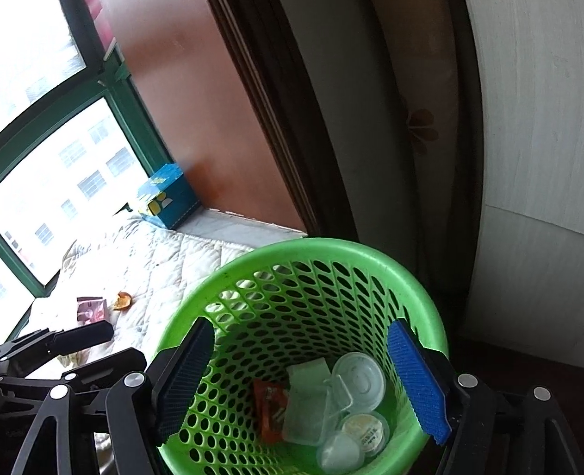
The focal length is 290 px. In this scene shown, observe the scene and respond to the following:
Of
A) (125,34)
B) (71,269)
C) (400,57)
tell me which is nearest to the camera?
(125,34)

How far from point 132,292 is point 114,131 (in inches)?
25.80

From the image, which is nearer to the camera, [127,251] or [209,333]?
[209,333]

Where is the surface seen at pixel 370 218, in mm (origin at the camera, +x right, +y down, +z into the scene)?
(145, -35, 512)

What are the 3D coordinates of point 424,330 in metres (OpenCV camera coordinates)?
(0.102, 0.071, 0.195)

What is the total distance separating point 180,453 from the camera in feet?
0.565

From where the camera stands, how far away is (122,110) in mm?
761

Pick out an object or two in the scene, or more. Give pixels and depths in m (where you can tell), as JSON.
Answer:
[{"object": "red wrapper", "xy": [270, 409], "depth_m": 0.346}, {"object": "see-through plastic box", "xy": [306, 404]}]

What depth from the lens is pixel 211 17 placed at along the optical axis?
0.747 feet

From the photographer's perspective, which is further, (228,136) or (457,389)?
(228,136)

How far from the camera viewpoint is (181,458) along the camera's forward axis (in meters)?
0.168

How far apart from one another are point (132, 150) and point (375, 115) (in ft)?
2.700

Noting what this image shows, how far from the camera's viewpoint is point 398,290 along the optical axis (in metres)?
0.234

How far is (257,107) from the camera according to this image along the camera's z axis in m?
0.298

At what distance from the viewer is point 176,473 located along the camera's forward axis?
0.152 metres

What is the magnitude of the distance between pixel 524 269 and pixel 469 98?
0.348 metres

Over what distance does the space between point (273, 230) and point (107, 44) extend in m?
0.819

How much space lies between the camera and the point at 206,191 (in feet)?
1.779
